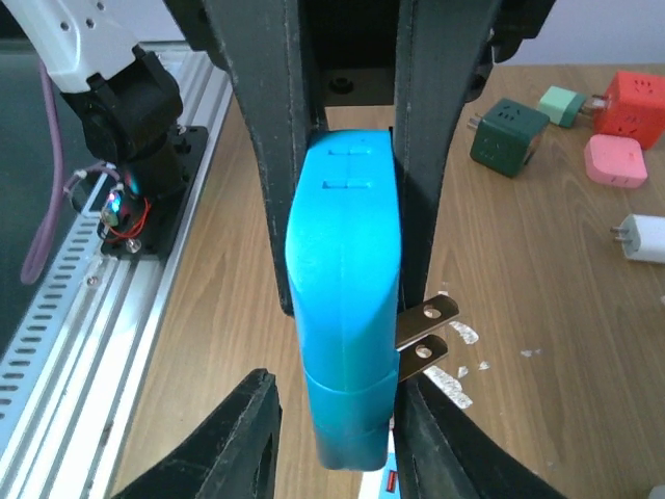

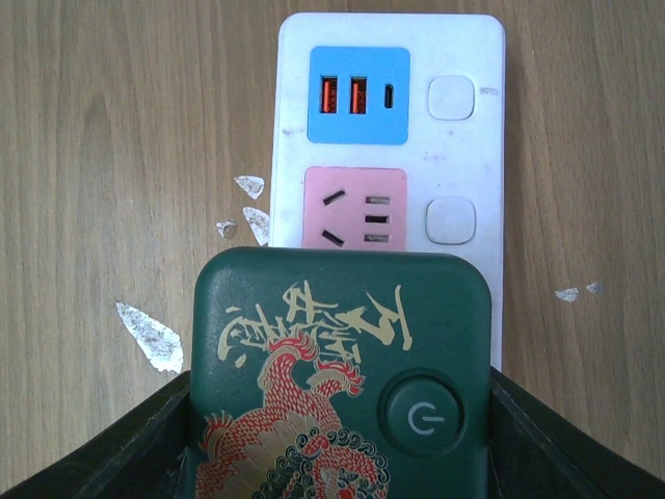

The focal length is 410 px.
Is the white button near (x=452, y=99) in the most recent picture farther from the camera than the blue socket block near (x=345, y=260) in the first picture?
yes
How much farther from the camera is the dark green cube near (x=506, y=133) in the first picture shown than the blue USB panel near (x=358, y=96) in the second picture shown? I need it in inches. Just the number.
11.0
